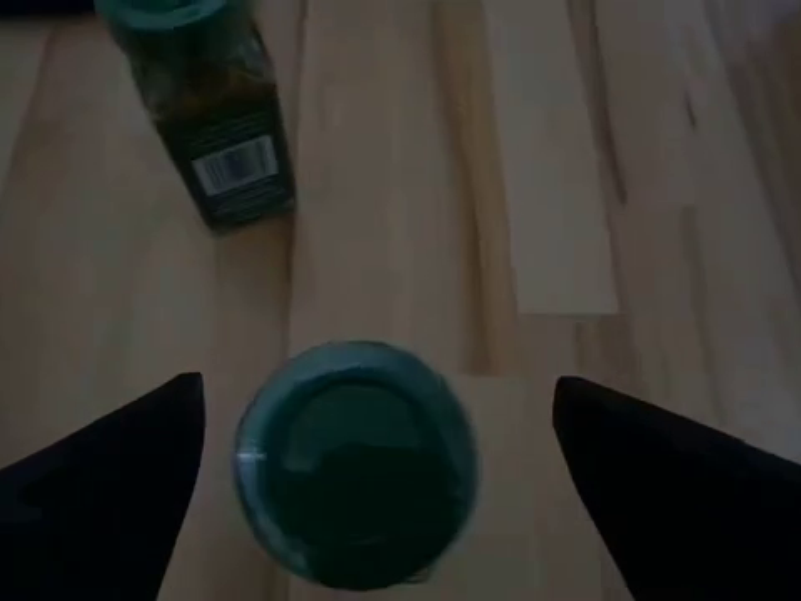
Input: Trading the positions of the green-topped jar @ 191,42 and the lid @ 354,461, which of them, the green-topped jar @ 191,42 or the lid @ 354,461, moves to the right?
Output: the green-topped jar
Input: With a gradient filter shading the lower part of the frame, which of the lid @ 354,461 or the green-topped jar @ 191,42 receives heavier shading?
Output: the lid
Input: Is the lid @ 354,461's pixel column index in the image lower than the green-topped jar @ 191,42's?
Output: no
